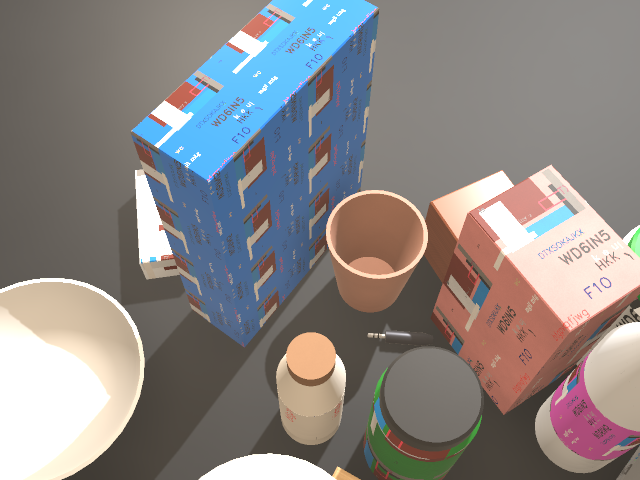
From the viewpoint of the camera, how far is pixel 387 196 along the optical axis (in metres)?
0.556

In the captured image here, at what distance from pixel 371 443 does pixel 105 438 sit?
0.188 m

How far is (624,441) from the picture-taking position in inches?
18.11

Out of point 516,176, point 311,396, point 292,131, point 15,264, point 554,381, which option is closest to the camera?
point 292,131

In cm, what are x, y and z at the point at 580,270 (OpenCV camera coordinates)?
(15.2, 1.8, 43.5)

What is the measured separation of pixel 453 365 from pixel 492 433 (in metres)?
0.140

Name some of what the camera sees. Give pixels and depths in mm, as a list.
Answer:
- cup (374,247): 609 mm
- bowl (63,376): 567 mm

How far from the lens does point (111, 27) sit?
74.9 centimetres

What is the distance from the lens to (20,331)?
22.61 inches

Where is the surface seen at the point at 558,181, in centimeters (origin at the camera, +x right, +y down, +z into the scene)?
(14.9, -3.7, 46.5)

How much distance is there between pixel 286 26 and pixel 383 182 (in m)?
0.251

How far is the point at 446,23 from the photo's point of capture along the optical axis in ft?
2.480

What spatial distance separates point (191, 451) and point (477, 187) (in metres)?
0.292

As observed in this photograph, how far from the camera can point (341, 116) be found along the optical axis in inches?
19.16

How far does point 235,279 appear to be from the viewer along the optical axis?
0.487m

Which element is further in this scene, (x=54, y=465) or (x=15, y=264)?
(x=15, y=264)

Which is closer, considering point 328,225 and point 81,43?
point 328,225

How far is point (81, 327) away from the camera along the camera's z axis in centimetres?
57.8
